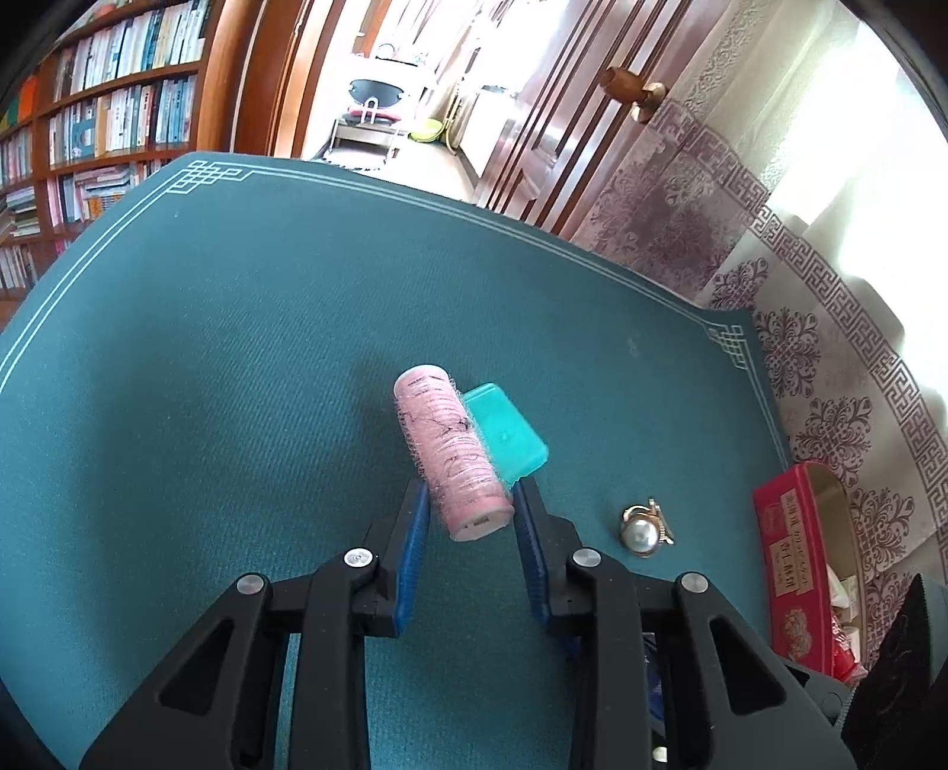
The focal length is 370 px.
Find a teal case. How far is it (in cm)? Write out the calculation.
Pixel: (503, 436)
Endpoints: (471, 390), (531, 473)
Span in the image = sqrt((531 - 471)**2 + (473 - 390)**2) = 102 px
Actual span ~ 4.9 cm
Depth = focal length * actual span / span in the image = 370 * 4.9 / 102 = 17.8 cm
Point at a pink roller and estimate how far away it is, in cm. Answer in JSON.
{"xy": [454, 453], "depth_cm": 12.6}
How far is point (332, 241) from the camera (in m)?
0.23
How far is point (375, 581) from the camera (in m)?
0.07
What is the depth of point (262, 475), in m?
0.13
